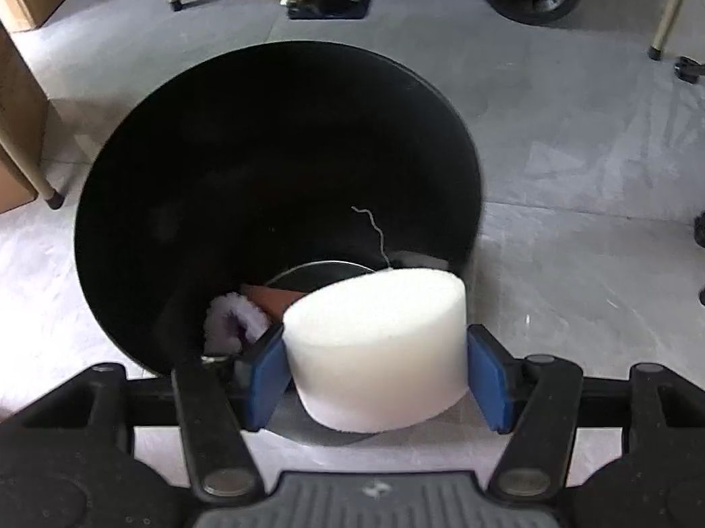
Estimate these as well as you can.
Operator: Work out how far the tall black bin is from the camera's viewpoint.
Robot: 37.6 cm.
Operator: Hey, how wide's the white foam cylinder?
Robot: 4.4 cm.
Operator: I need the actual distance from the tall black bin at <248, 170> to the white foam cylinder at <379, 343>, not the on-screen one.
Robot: 28.8 cm.
